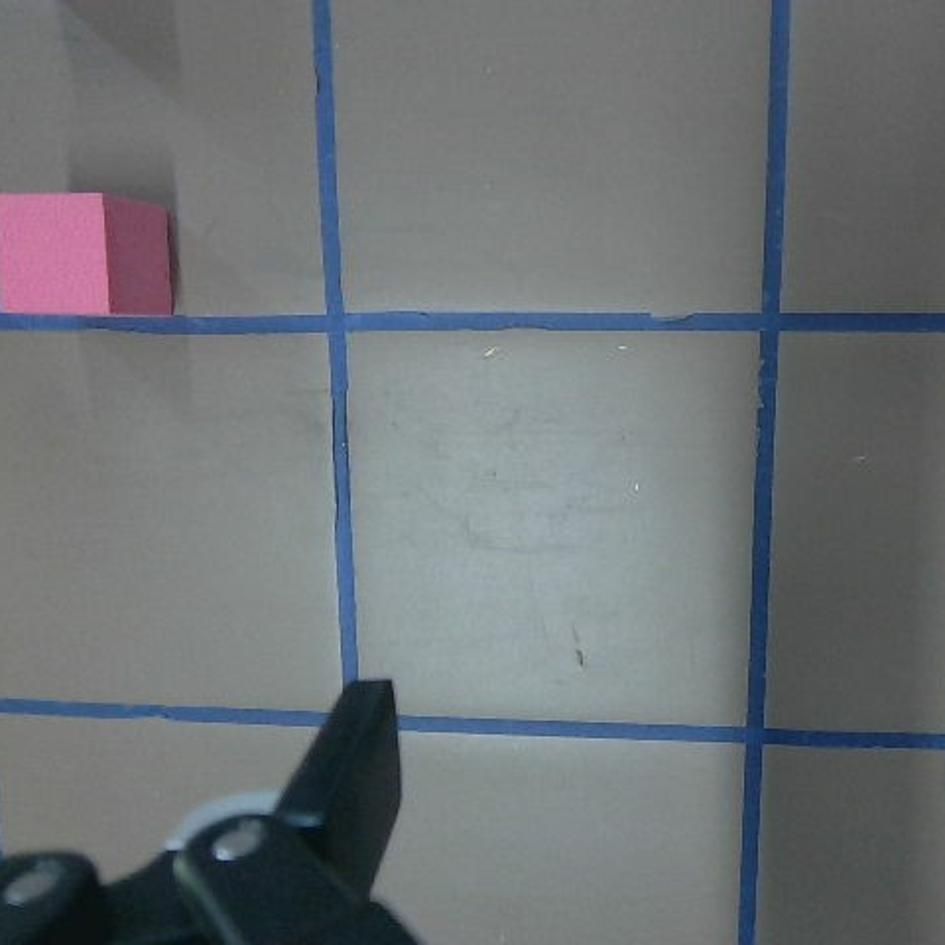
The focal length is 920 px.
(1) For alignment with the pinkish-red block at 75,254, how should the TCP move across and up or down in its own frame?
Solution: left: 11.2 inches, then up: 3.2 inches
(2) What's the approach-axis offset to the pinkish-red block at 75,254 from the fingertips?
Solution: 12.5 inches
